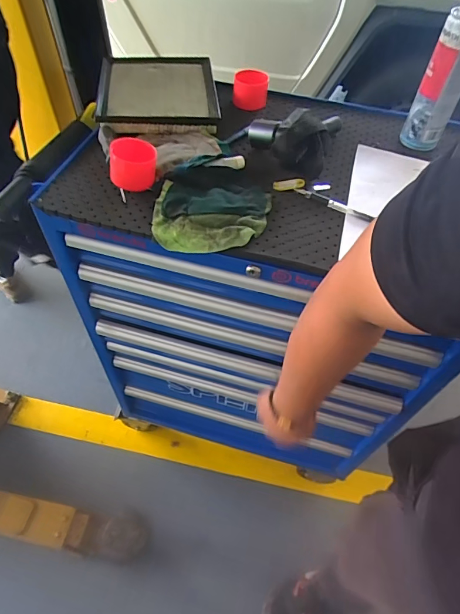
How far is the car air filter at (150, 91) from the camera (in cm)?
73.5
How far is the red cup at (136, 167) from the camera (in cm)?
58.9
